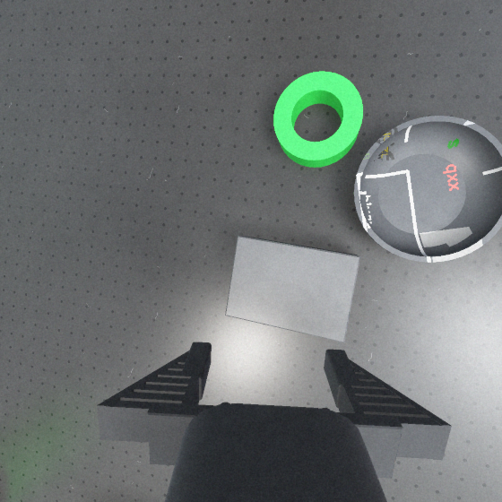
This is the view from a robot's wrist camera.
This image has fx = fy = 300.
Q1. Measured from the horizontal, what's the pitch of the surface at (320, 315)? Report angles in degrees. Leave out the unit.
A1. 0

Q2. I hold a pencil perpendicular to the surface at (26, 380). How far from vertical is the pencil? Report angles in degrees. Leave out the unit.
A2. 0

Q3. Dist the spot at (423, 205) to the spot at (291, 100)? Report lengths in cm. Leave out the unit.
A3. 10.7

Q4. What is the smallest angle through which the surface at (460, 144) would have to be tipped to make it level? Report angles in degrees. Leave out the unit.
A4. 43

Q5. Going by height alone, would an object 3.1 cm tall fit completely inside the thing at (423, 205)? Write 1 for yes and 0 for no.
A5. 0

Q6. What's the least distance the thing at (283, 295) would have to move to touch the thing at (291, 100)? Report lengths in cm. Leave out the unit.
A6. 5.5

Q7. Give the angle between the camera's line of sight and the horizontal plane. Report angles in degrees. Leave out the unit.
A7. 77

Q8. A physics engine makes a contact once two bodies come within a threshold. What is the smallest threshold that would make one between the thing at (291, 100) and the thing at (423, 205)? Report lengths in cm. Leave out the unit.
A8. 1.2

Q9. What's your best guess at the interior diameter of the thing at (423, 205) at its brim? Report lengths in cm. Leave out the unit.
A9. 7.7

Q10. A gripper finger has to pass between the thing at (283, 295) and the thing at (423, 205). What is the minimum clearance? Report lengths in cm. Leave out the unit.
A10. 1.2

